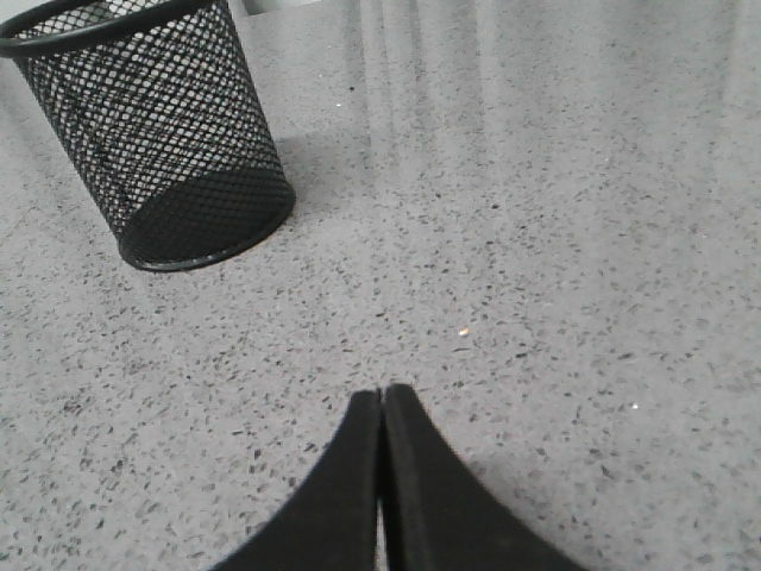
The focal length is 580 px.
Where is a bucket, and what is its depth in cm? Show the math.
Position in the image: (162, 136)
Endpoints: (68, 154), (254, 89)
Apparent size = √((254 − 68)² + (154 − 89)²) = 197 px
Actual size ≈ 7.5 cm
Depth = focal length × actual size ÷ apparent size = 580 × 7.5 ÷ 197 = 22.1 cm
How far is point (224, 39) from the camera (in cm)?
21.6
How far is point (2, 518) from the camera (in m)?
0.160
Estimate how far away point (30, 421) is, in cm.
18.8
